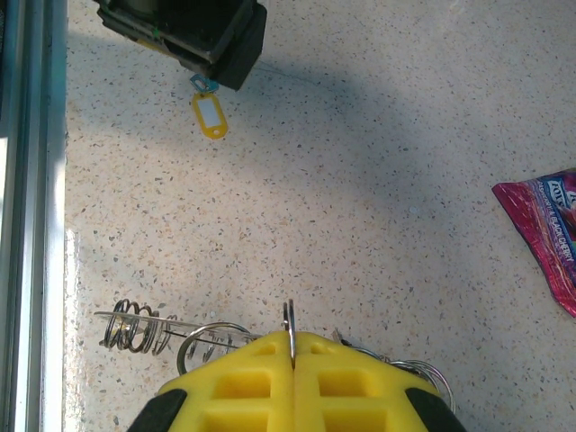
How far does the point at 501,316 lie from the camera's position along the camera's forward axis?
0.951ft

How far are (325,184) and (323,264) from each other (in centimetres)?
7.1

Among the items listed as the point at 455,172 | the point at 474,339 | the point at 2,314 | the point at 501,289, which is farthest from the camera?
the point at 455,172

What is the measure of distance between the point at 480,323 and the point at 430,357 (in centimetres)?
5.5

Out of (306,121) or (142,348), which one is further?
(306,121)

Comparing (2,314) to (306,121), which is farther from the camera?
(306,121)

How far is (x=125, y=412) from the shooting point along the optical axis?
21.7cm

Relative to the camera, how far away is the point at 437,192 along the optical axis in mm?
326

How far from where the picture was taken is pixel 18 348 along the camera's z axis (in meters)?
0.224

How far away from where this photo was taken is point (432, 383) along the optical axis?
0.259 metres

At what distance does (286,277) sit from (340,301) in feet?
0.148

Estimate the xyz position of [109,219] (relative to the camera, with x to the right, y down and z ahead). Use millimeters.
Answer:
(-134, 0, 262)

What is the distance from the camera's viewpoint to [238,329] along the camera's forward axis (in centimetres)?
24.5

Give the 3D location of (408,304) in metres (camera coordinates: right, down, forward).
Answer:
(0.094, 0.068, 0.279)

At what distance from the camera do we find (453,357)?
269 millimetres

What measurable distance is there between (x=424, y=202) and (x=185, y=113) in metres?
0.227

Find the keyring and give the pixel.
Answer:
[290, 319]

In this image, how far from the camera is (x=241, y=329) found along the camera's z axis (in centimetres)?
24.5
